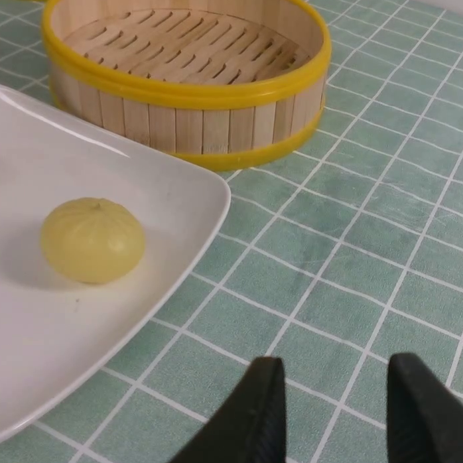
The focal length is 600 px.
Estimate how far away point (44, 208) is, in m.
0.385
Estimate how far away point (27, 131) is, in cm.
43.5
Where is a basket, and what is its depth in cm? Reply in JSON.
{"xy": [188, 69], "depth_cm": 49.6}
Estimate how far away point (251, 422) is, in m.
0.089
